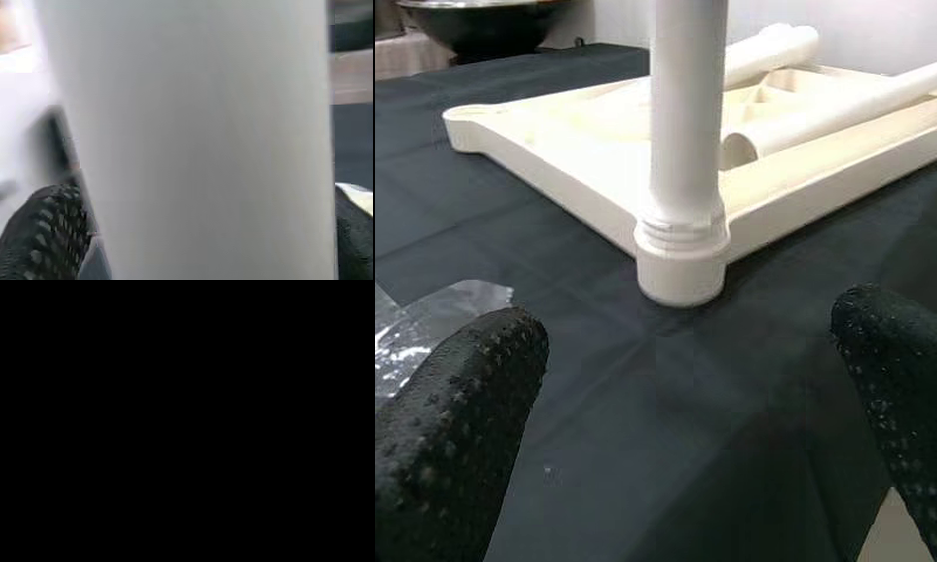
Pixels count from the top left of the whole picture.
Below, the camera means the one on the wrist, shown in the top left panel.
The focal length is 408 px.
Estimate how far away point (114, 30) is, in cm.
5.5
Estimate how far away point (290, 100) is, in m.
0.055
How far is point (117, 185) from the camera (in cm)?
5.7
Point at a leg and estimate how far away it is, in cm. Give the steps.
Location: (194, 173)
Edge pixels: (86, 187), (334, 178)
Size in the image = √((334 - 86)² + (187 - 178)²) = 248 px
Real size ≈ 3.5 cm
Distance from the camera = focal length · real size / size in the image = 408 · 3.5 / 248 = 5.8 cm
